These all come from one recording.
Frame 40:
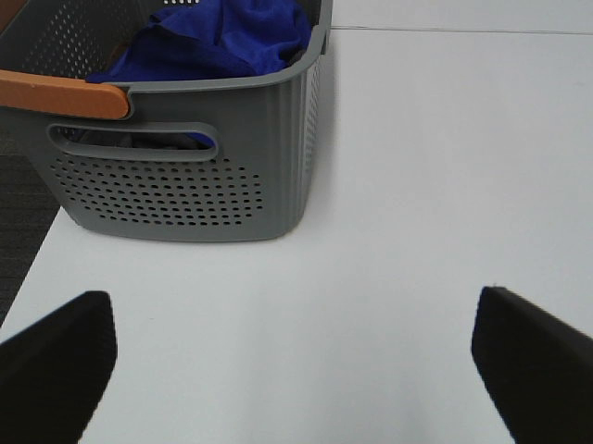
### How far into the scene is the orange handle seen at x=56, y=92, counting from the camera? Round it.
29 cm

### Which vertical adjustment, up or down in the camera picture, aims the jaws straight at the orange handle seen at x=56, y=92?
up

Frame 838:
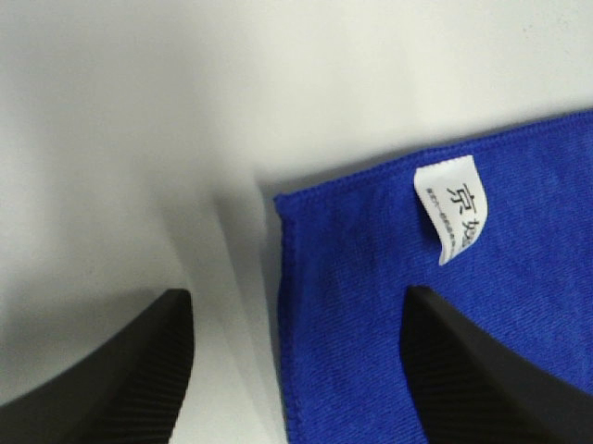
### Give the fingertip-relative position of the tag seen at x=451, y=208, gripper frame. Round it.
5 cm right; 2 cm up; 4 cm forward

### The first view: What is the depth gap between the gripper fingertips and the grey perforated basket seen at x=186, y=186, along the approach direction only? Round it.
25 cm

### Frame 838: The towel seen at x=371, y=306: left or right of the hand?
right

